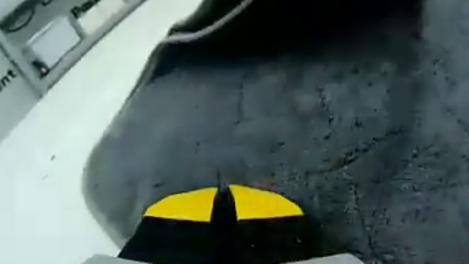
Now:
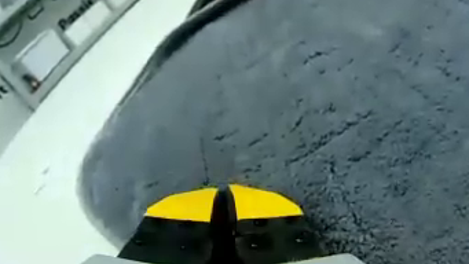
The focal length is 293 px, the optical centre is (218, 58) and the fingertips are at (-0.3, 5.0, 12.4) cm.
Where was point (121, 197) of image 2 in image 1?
[126, 192]
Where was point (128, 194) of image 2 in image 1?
[132, 190]
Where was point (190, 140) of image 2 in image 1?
[200, 139]
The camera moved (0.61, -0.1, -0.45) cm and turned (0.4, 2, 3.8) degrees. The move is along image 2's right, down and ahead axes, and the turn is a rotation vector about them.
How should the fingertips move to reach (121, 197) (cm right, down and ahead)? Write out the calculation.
In image 1: (126, 192)
Lens distortion: too large to triangulate
Depth by eye ≈ 15.4 cm
Right of the camera ≈ -5.8 cm
Down from the camera ≈ 8.3 cm
From the fingertips = (right, down, depth) - fingertips = (-5.8, 8.3, 15.4) - (-0.3, 5.0, 12.4) = (-5.5, 3.3, 3.0) cm
Is that point where the fingertips would close? no
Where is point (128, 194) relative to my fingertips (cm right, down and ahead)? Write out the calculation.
In image 1: (132, 190)
Lens distortion: too large to triangulate
Depth by eye ≈ 15.2 cm
Right of the camera ≈ -5.2 cm
Down from the camera ≈ 7.9 cm
From the fingertips = (right, down, depth) - fingertips = (-5.2, 7.9, 15.2) - (-0.3, 5.0, 12.4) = (-4.9, 2.9, 2.8) cm
Is that point where the fingertips would close? no
